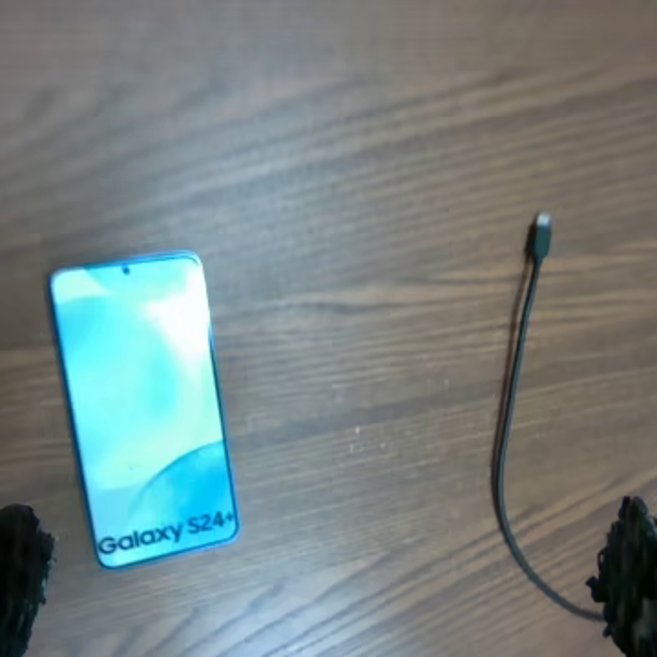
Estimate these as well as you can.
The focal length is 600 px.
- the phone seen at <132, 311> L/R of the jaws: left
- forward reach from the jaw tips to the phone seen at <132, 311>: 20.5 cm
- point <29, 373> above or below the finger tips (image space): above
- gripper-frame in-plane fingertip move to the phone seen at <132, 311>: left: 10.2 cm, down: 5.2 cm
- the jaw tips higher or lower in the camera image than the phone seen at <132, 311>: lower
